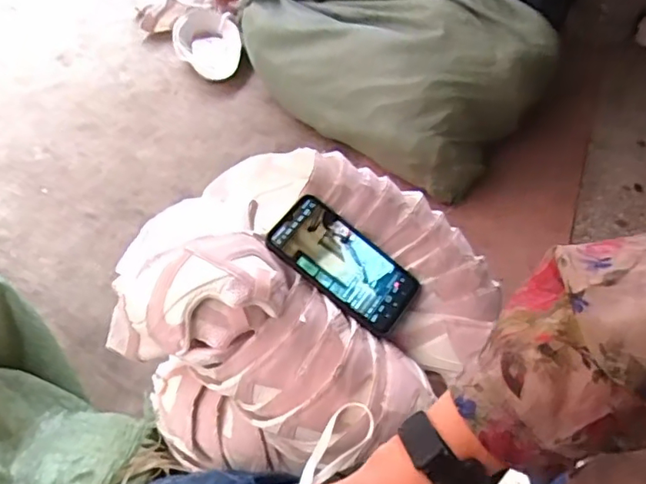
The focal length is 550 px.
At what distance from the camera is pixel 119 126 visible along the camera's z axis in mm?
1442

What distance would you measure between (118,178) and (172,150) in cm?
14.3

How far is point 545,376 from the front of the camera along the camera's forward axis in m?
0.31

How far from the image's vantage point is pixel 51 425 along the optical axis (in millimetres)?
823

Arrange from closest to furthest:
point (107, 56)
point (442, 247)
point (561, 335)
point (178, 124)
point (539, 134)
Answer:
point (561, 335)
point (442, 247)
point (539, 134)
point (178, 124)
point (107, 56)

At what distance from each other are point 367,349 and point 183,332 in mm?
178

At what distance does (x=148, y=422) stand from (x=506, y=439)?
1.926 feet

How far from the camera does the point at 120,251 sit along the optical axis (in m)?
1.18

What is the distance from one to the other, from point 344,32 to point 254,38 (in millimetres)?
265

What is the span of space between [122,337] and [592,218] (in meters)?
1.03

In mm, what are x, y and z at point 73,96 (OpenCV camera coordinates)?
(-671, -396, 1543)

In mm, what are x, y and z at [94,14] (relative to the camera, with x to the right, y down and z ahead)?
(-725, -729, 1804)

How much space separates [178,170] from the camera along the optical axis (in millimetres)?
1327

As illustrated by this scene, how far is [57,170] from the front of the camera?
1337mm

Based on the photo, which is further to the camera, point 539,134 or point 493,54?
point 539,134

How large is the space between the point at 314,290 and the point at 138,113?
1.08m

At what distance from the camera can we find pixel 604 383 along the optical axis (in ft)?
0.97

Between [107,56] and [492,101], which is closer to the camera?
[492,101]

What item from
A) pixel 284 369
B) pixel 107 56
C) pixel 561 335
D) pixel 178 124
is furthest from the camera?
pixel 107 56

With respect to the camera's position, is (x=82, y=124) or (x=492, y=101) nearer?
(x=492, y=101)

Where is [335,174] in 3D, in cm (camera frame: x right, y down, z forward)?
(1.6, -8.0, 64.1)

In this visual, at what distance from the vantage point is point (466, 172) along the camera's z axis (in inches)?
46.95

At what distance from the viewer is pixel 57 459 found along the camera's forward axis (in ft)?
2.47
